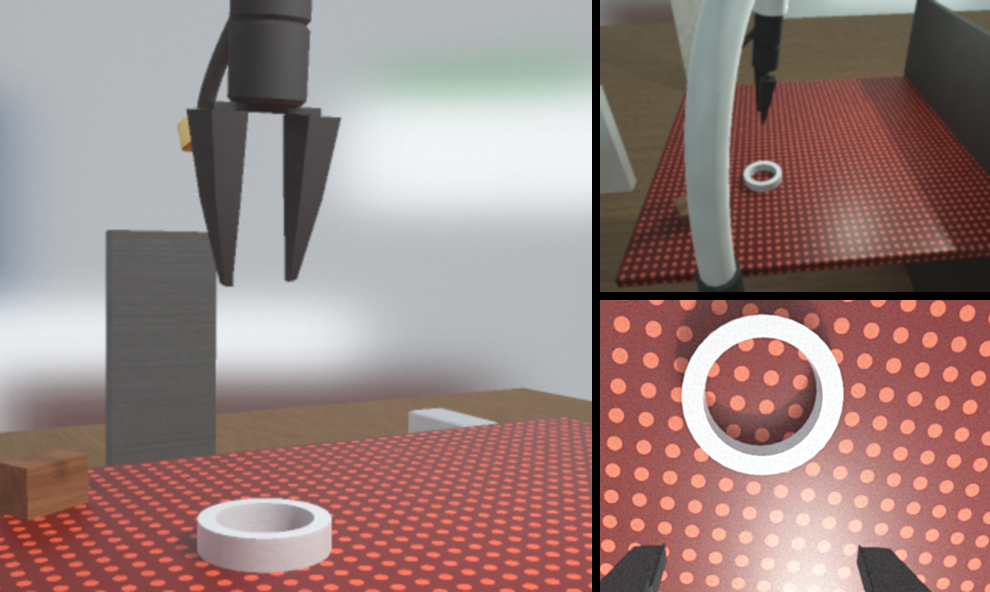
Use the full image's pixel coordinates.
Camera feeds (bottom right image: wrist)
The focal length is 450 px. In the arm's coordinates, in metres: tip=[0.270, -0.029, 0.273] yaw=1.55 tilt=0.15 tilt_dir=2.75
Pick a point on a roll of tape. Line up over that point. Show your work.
Roll of tape: at (785, 449)
Spot straight below the gripper: (746, 400)
Gap right in the picture ~ 0.026 m
Gap up in the picture ~ -0.029 m
Picture right, in the arm's axes = (cos(yaw), sin(yaw)) = (cos(1.55), sin(1.55)) = (0.021, 1.000)
Picture up, in the arm's axes = (-sin(yaw), cos(yaw)) = (-1.000, 0.021)
Move = gap right * picture right + gap up * picture up = 0.026 * (0.021, 1.000) + (-0.029) * (-1.000, 0.021) = (0.030, 0.025) m
Target = tip + move = (0.270, -0.029) + (0.030, 0.025) = (0.300, -0.004) m
Length of the move = sqrt(0.030**2 + 0.025**2) = 0.039 m
Lined up to begin with (within 0.02 m)? 0.039 >= 0.02, so no
